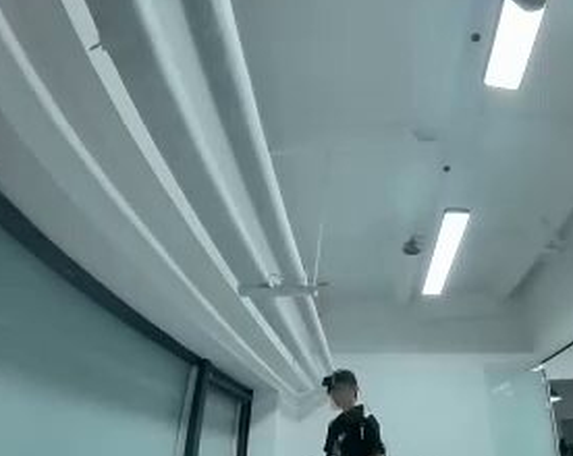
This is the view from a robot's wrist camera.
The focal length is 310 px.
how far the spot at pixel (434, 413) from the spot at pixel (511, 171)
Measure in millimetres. About 2775 mm
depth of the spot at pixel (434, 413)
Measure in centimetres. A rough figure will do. About 288 cm
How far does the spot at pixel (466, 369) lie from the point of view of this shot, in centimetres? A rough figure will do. About 315 cm
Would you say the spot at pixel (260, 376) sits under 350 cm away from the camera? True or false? True
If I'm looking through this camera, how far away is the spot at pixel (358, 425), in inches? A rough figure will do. About 63 in
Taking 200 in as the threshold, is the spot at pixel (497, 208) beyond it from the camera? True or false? False
